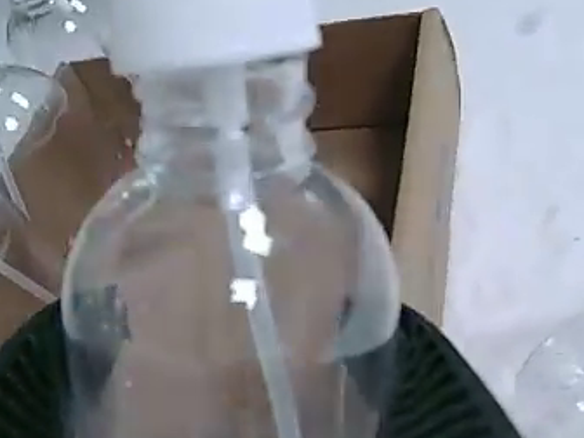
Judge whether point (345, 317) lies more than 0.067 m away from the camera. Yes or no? yes
